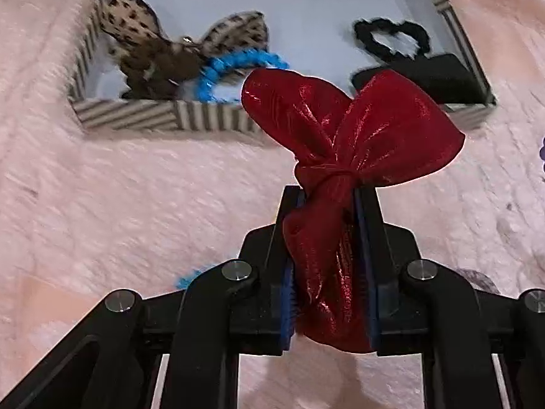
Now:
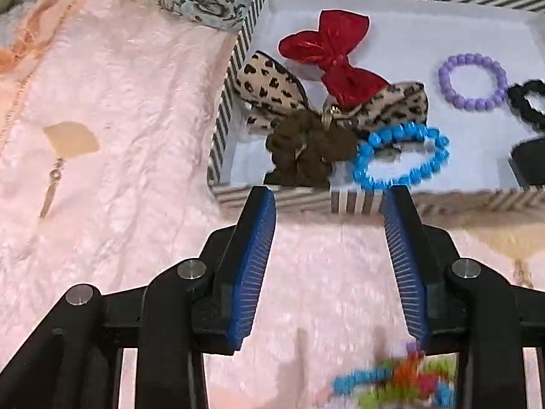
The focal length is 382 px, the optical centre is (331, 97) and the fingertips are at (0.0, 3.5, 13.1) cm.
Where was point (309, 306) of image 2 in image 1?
[157, 214]
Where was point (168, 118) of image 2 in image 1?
[43, 52]
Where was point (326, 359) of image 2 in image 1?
[172, 265]
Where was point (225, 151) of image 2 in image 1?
[88, 76]
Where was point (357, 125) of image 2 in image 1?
[203, 51]
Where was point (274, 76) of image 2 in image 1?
[134, 8]
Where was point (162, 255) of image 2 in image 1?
[31, 170]
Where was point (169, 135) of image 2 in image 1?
[43, 67]
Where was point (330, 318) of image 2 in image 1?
[176, 225]
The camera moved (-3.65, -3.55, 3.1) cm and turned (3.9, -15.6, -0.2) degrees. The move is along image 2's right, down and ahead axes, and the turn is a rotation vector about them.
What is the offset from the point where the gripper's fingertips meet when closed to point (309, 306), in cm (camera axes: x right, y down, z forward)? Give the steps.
Same point in image 1: (157, 214)
Lens distortion: too large to triangulate
Depth ≈ 20.0 cm
Right of the camera ≈ -1.2 cm
Down from the camera ≈ 12.2 cm
Offset = (right, down, depth) - fingertips = (-1.2, 12.2, 20.0) - (0.0, 3.5, 13.1) = (-1.2, 8.7, 6.9) cm
Between the fingers? no
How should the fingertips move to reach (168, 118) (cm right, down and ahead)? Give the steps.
Same point in image 1: (43, 52)
Lens distortion: too large to triangulate
Depth ≈ 28.1 cm
Right of the camera ≈ -12.8 cm
Down from the camera ≈ 1.6 cm
Offset = (right, down, depth) - fingertips = (-12.8, 1.6, 28.1) - (0.0, 3.5, 13.1) = (-12.8, -1.9, 15.0) cm
Between the fingers? no
